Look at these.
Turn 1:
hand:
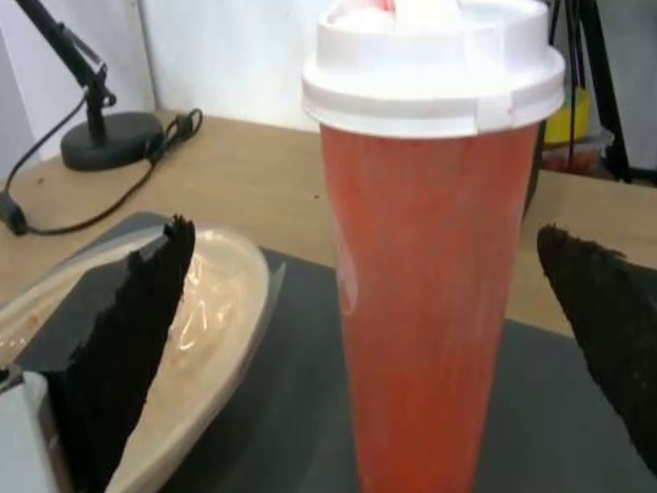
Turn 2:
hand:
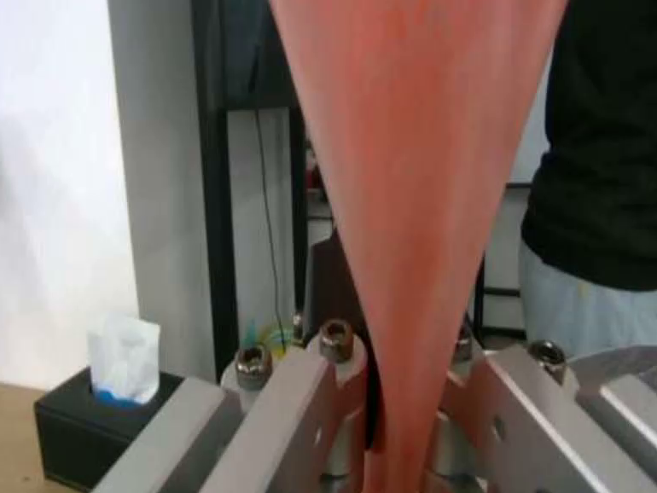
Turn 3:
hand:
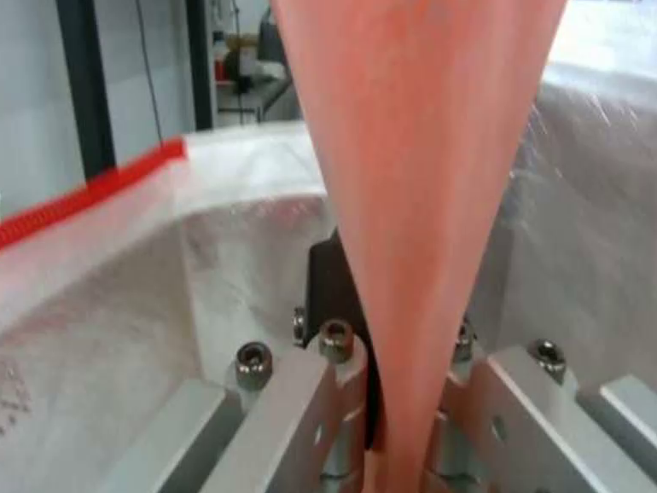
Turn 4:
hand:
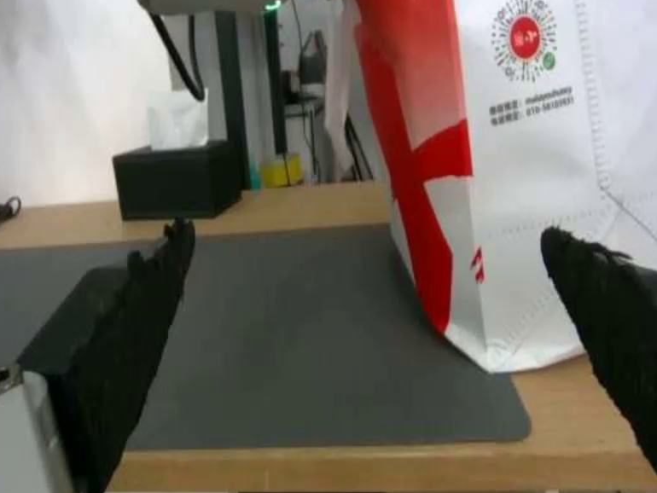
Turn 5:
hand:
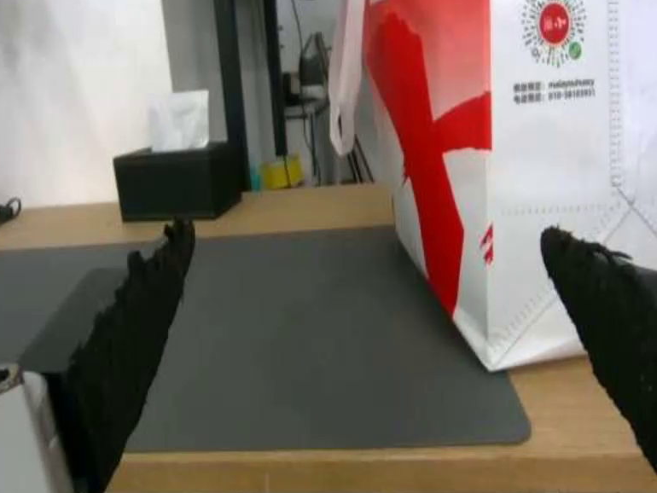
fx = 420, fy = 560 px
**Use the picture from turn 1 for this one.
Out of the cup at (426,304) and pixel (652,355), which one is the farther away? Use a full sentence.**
Comparing pixel (652,355) and the cup at (426,304), the more distant object is the cup at (426,304).

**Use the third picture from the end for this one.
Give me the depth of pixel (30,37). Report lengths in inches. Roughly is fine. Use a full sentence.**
Along the camera's viewing axis, pixel (30,37) is 26 inches out.

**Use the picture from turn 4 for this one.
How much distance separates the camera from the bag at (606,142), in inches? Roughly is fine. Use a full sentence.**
The bag at (606,142) lies at roughly 12 inches from the camera.

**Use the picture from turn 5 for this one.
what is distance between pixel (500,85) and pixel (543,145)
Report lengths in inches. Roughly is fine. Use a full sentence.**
Pixel (500,85) and pixel (543,145) sit about 2 inches from each other.

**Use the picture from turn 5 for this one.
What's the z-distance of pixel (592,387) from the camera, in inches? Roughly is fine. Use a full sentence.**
The distance between the lens and pixel (592,387) is 12 inches.

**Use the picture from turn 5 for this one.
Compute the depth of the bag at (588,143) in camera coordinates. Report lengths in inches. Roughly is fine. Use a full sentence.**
From the lens, the bag at (588,143) is about 12 inches away.

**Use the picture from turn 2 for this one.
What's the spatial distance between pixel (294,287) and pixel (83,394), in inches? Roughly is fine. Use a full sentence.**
distance from pixel (294,287) to pixel (83,394) is roughly 29 inches

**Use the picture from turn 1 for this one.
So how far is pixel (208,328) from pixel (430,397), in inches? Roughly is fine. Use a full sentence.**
The distance of pixel (208,328) from pixel (430,397) is about 6 inches.

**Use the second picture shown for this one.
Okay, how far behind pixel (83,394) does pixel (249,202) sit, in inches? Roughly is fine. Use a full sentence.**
Pixel (249,202) is more remote from the camera than pixel (83,394) by 15 inches.

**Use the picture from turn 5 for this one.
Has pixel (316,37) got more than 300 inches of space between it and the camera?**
no

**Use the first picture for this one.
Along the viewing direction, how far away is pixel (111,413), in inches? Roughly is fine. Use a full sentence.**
Pixel (111,413) appears at a camera distance of 3 inches.

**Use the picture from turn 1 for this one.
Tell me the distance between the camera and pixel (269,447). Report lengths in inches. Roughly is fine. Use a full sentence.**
The depth of pixel (269,447) is 10 inches.

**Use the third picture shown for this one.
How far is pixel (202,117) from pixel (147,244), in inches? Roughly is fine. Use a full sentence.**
distance from pixel (202,117) to pixel (147,244) is roughly 43 inches

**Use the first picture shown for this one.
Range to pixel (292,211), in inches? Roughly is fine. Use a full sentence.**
Relative to the camera, pixel (292,211) sits at a depth of 19 inches.

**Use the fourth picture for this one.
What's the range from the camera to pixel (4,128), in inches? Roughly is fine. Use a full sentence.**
Looking through the camera, pixel (4,128) is about 38 inches away.

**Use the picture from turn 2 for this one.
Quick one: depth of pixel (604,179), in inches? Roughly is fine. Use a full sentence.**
As far as I can tell, pixel (604,179) is 33 inches from the camera.

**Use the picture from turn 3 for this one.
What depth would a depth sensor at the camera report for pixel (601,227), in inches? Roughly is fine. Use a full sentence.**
Looking through the camera, pixel (601,227) is about 8 inches away.

